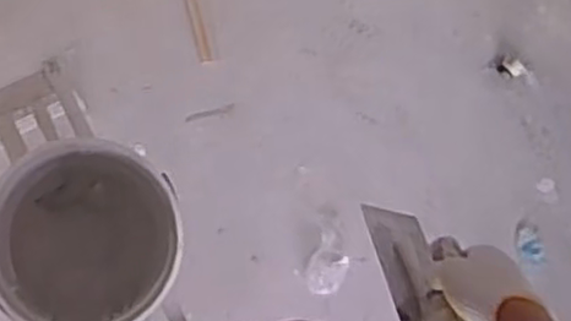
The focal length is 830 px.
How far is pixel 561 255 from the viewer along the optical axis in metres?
2.493

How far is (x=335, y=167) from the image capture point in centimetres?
238.8

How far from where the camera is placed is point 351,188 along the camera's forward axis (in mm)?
2377

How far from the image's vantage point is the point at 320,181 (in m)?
2.387

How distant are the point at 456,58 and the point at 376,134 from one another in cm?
34.6

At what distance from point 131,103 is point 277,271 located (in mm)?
644

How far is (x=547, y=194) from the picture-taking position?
8.264ft

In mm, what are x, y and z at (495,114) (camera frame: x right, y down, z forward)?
(599, -136, 2500)

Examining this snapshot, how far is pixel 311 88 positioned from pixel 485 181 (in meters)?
0.562

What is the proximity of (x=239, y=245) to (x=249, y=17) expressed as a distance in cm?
67.5

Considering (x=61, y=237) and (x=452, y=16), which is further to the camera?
(x=452, y=16)

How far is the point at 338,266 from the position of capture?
233.1 centimetres

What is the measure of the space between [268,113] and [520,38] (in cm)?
78.8

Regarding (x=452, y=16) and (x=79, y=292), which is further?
(x=452, y=16)

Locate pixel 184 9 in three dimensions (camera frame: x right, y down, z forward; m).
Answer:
(-0.293, -0.440, 2.383)

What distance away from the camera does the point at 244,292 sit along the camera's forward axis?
2.339 meters

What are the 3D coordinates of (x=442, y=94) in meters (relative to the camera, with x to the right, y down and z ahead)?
(0.446, -0.191, 2.464)

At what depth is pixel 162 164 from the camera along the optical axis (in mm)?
2405

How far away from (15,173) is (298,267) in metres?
1.188

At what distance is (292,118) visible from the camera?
2383mm
